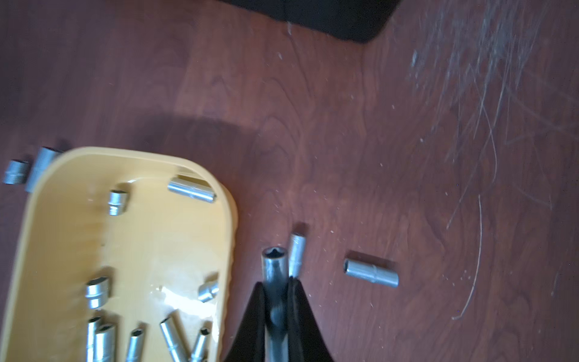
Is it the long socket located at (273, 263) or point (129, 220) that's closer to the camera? the long socket located at (273, 263)
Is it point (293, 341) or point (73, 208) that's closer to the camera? point (293, 341)
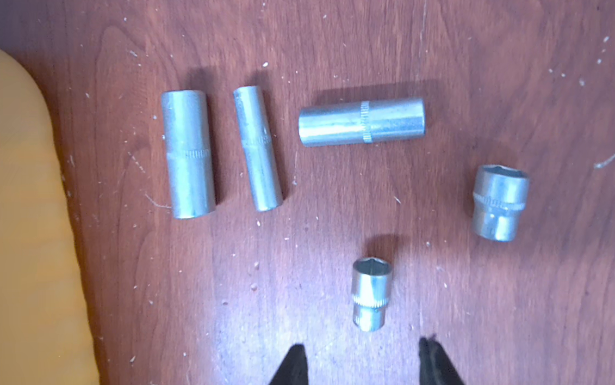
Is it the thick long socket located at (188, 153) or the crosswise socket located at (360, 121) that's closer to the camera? the crosswise socket
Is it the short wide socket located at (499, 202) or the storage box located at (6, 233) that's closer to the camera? the short wide socket
